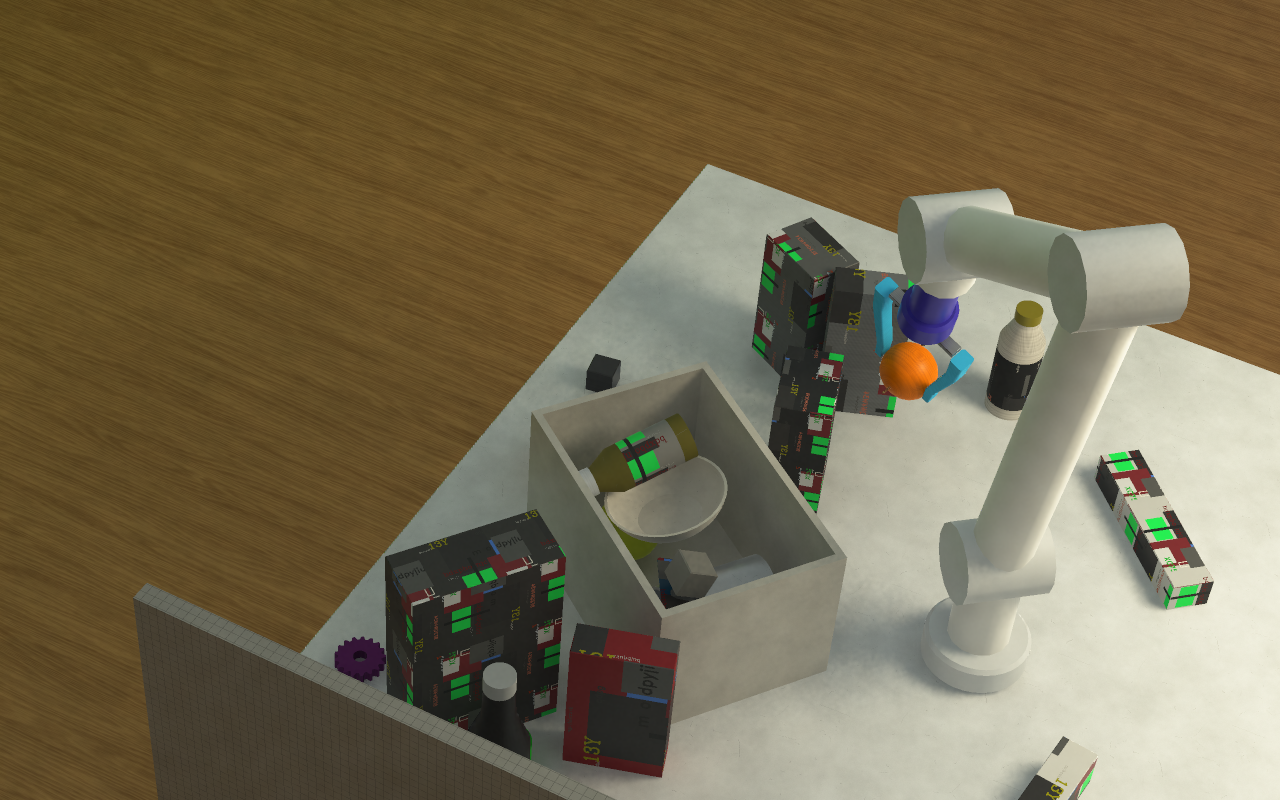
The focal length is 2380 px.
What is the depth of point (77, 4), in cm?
443.4
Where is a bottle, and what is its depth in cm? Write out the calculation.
Location: (641, 457)
Endpoints: (586, 483), (690, 433)
Apparent size = sqrt((690 - 586)**2 + (483 - 433)**2) = 115 px
Actual size ~ 11.7 cm
Depth = focal length * actual size / apparent size = 2380 * 11.7 / 115 = 242.1 cm
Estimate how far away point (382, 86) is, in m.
4.31
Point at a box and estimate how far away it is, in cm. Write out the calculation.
Location: (805, 417)
Endpoints: (771, 424), (830, 434)
Apparent size = sqrt((830 - 771)**2 + (434 - 424)**2) = 60 px
Actual size ~ 6.2 cm
Depth = focal length * actual size / apparent size = 2380 * 6.2 / 60 = 245.9 cm
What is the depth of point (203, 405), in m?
3.69
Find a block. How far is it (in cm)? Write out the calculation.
Location: (691, 574)
Endpoints: (679, 550), (702, 597)
Apparent size = sqrt((702 - 679)**2 + (597 - 550)**2) = 52 px
Actual size ~ 5.3 cm
Depth = focal length * actual size / apparent size = 2380 * 5.3 / 52 = 242.6 cm
